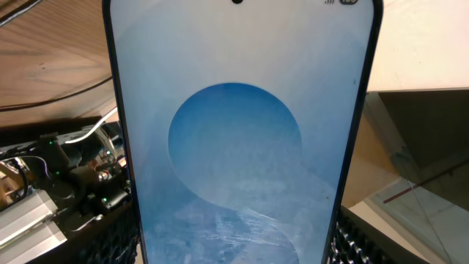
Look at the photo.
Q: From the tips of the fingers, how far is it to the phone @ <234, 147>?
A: 3.5cm
